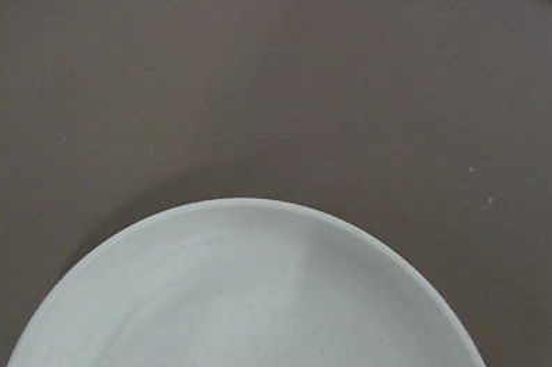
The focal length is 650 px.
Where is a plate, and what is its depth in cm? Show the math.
Location: (175, 345)
Edges: (25, 328), (463, 328)
Apparent size = 463 − 25 = 438 px
Real size ≈ 17.1 cm
Distance = focal length × real size / apparent size = 650 × 17.1 / 438 = 25.4 cm
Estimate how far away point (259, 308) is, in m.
0.269
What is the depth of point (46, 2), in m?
0.322
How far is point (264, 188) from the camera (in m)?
0.284
